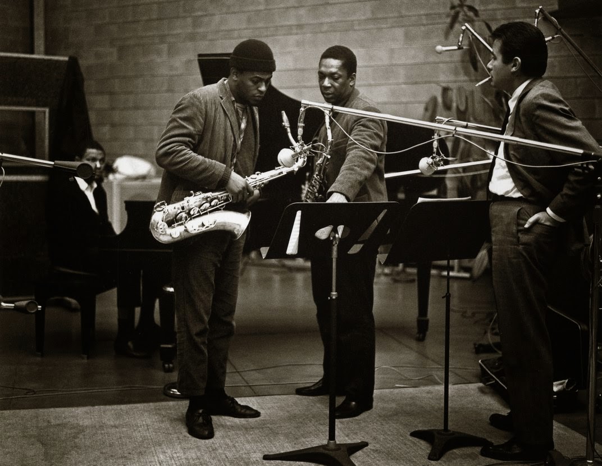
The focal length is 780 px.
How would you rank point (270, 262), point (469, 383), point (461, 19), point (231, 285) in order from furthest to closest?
point (270, 262) → point (461, 19) → point (469, 383) → point (231, 285)

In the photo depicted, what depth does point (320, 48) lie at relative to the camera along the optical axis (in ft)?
20.4

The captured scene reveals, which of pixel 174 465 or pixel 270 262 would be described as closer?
pixel 174 465

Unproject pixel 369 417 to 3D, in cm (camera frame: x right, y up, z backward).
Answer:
(31, -83, -349)

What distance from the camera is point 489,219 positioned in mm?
3072

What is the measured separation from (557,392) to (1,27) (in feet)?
11.8

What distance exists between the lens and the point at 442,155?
296 cm

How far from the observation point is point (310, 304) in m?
6.16

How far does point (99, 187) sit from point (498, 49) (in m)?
2.61

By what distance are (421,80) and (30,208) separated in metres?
3.35

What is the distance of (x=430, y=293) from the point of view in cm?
659

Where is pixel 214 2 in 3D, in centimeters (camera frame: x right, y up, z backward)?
(-56, 148, -498)

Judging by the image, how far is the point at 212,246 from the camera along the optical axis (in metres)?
3.27

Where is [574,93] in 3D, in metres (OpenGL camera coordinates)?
(1.82, 0.93, -5.15)

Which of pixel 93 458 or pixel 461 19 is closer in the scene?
pixel 93 458

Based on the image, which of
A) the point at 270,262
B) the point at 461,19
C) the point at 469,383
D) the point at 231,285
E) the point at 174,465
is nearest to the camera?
the point at 174,465

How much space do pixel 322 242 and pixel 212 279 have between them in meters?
0.60

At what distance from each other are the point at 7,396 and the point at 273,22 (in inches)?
128

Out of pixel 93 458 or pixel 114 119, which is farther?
pixel 114 119

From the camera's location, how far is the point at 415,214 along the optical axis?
2912 millimetres

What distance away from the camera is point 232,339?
496 centimetres

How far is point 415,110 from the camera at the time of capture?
22.1ft

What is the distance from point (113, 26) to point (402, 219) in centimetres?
221
